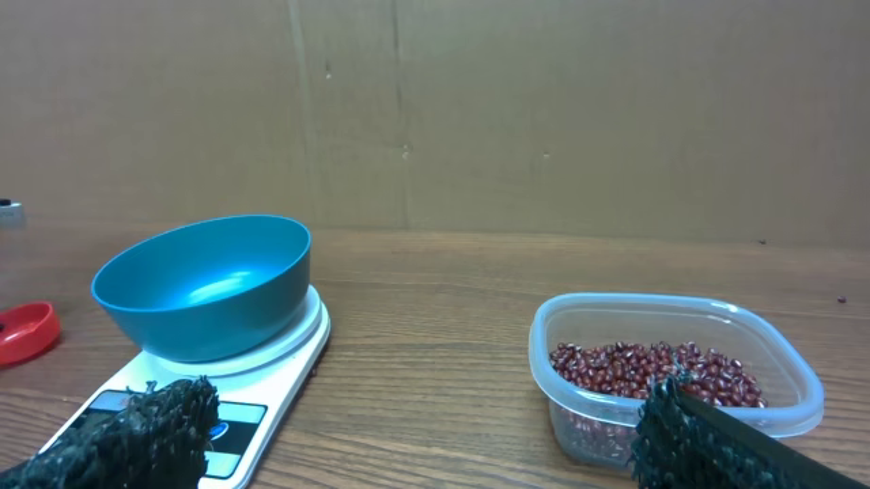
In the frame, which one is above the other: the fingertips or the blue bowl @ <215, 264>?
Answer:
The blue bowl @ <215, 264>
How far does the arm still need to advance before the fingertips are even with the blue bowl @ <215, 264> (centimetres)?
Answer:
About 31.6 centimetres
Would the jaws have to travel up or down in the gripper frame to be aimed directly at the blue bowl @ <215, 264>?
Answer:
Down
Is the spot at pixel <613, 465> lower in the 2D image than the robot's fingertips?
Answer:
Yes
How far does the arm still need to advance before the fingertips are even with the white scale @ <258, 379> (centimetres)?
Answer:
About 19.4 centimetres
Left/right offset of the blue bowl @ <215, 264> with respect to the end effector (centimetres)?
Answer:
Left by 21.7 centimetres
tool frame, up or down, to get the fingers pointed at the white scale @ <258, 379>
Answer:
Down
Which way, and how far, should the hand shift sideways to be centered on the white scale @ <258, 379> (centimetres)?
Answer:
Left by 13.5 centimetres
